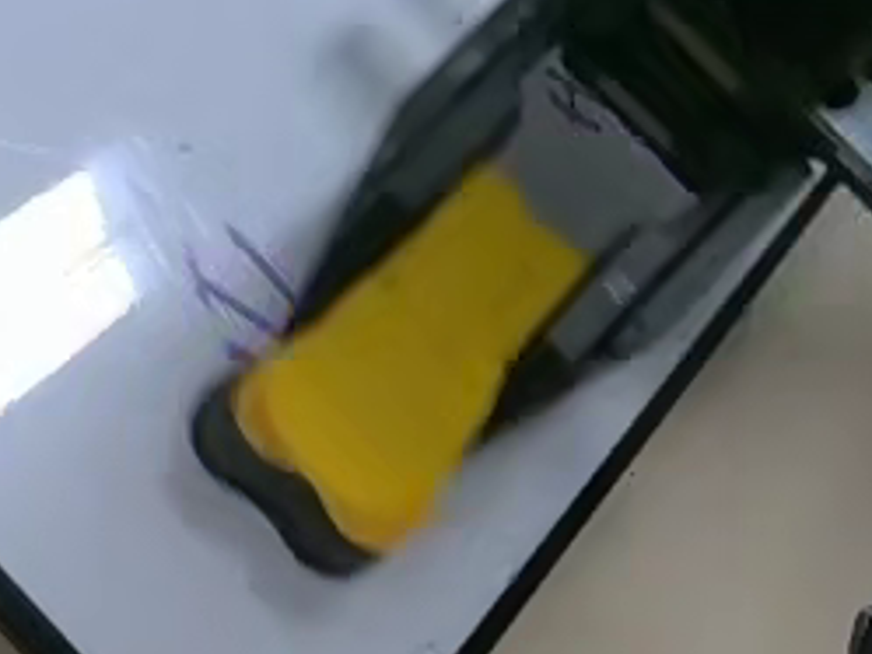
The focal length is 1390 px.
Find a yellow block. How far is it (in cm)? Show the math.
Position in the image: (376, 396)
Opposite edges: (354, 287), (486, 418)
Size in pixels = √((486 - 354)² + (418 - 287)²) = 186 px
True size ≈ 2.8 cm
Distance from the camera = focal length · true size / size in pixels = 1390 · 2.8 / 186 = 20.9 cm
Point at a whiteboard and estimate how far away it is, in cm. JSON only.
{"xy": [8, 12], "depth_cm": 20.5}
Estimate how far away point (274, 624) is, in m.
0.203
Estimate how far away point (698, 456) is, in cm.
25.5
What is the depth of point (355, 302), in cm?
20.6
